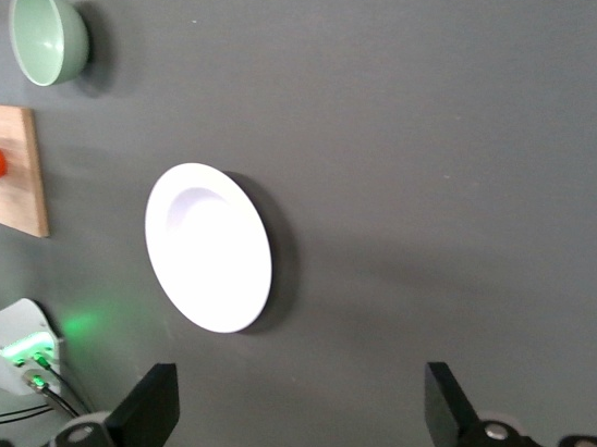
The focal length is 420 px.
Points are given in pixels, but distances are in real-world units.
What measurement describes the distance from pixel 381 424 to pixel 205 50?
19.19 inches

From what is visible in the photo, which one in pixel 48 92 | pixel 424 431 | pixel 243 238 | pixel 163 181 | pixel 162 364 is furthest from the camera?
pixel 48 92

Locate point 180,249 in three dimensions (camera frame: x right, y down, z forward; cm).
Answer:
(-16.2, 3.6, 58.9)

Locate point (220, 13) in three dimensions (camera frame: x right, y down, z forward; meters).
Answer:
(-0.089, -0.241, 0.488)

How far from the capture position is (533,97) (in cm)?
32.7

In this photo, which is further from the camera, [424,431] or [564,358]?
[424,431]

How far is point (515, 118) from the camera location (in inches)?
13.28

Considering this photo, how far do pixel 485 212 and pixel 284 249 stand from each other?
233 millimetres

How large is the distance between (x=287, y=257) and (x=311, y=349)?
11.8cm

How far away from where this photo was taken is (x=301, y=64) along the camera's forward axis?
0.441 metres

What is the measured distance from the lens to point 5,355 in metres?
0.835

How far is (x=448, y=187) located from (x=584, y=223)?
0.370 ft

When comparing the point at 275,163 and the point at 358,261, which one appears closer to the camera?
the point at 358,261

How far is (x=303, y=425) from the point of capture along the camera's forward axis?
548 mm

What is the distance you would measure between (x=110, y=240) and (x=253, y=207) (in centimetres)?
32.7

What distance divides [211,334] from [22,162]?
50.8cm

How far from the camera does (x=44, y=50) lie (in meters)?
0.651

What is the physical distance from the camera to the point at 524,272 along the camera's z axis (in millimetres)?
357

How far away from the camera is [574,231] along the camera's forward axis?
0.329 meters

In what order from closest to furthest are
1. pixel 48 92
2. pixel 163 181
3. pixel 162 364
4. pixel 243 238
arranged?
pixel 162 364 < pixel 243 238 < pixel 163 181 < pixel 48 92

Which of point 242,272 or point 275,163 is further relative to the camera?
point 242,272

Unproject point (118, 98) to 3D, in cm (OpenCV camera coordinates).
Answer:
(-26.0, -18.1, 62.4)

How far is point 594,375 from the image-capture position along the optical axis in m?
0.341
